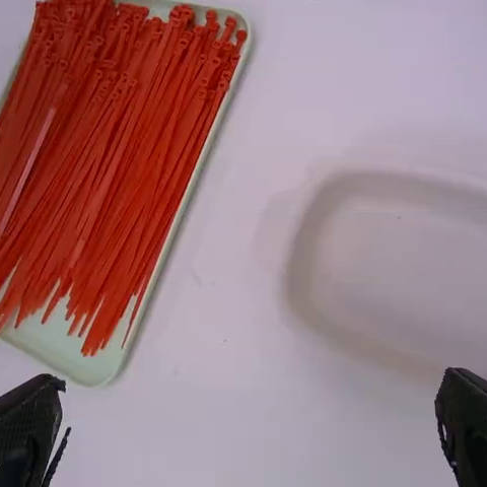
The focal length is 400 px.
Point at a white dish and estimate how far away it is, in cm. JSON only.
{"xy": [430, 269], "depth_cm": 29.8}
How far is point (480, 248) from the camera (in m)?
0.291
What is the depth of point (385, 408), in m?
0.292
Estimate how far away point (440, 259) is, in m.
0.297
